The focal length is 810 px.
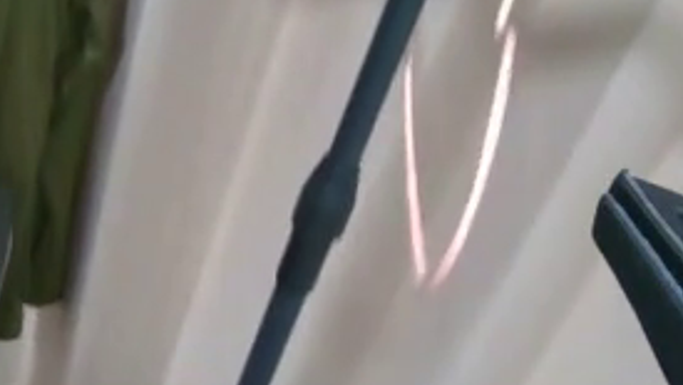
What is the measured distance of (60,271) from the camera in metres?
0.813

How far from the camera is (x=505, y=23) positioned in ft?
2.118

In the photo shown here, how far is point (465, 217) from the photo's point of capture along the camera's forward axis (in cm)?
74.7

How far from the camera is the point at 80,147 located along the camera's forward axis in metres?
0.712

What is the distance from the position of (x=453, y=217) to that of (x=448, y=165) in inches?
2.24

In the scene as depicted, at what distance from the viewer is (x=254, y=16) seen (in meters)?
0.655

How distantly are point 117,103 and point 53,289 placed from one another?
0.237 meters

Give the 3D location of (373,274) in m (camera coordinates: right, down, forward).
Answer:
(0.031, 0.081, 0.791)

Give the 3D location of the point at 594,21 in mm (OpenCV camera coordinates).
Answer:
(193, -130, 649)

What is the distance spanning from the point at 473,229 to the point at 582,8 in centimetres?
21.9

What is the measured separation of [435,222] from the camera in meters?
0.753

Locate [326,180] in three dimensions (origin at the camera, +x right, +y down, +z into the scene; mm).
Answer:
(-11, -8, 585)

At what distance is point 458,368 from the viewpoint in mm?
855

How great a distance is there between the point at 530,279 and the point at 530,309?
0.037 meters

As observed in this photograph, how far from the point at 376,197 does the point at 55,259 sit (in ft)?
1.079

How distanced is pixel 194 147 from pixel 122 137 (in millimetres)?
68

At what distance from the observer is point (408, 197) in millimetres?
737

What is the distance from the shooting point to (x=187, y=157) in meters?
0.734
